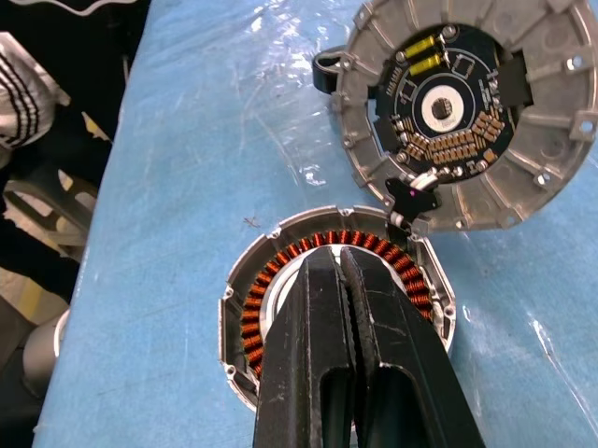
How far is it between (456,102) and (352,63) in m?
0.041

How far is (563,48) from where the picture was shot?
95 mm

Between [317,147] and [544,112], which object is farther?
[317,147]

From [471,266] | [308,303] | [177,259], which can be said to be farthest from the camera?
[177,259]

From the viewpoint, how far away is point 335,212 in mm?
162

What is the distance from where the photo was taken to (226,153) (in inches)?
10.38

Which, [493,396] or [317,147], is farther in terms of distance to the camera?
[317,147]

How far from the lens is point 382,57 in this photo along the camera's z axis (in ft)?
0.439

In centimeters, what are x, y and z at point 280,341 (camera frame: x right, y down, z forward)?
(-0.2, 2.1, 6.7)

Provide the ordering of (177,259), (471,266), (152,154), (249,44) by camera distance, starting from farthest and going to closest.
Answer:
(249,44) → (152,154) → (177,259) → (471,266)

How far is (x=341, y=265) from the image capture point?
0.293 feet

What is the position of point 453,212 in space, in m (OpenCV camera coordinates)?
(0.058, -0.005, 0.134)

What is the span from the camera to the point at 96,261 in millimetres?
237

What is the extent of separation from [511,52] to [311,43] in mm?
248

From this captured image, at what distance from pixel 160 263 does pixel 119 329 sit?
0.137 ft

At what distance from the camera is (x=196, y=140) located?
28.7cm

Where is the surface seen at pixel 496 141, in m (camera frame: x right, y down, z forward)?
(0.066, -0.028, 0.119)

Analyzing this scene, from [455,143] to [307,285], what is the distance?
84 mm

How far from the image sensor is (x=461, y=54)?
0.384ft

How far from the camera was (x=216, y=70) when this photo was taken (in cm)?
35.1

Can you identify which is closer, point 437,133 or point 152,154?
point 437,133

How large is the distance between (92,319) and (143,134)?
177 millimetres

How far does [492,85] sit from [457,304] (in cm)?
8.7
